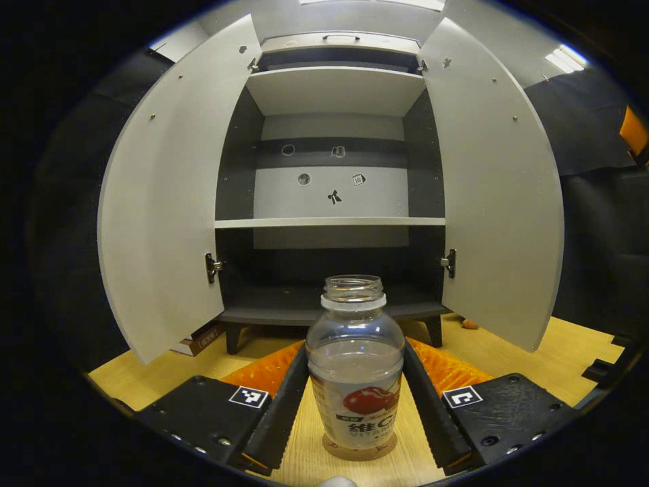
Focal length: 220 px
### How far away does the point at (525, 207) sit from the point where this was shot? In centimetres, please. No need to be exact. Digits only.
17

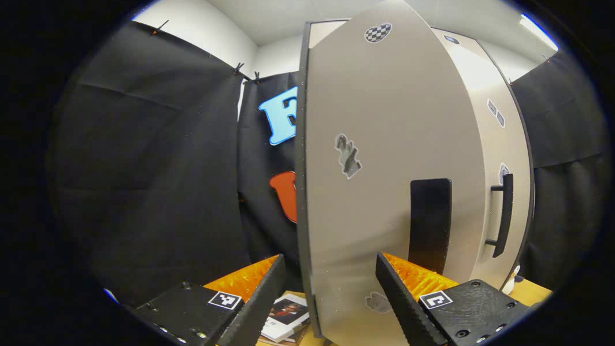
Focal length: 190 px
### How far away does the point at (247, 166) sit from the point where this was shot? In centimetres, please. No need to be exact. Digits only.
97

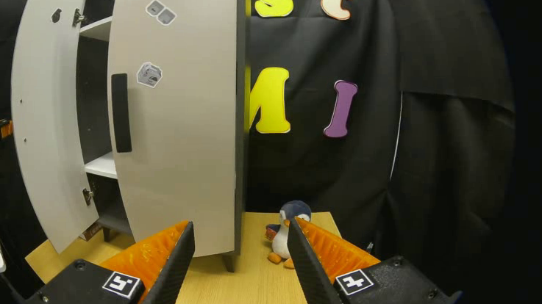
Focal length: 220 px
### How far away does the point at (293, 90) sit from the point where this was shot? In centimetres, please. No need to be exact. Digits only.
83

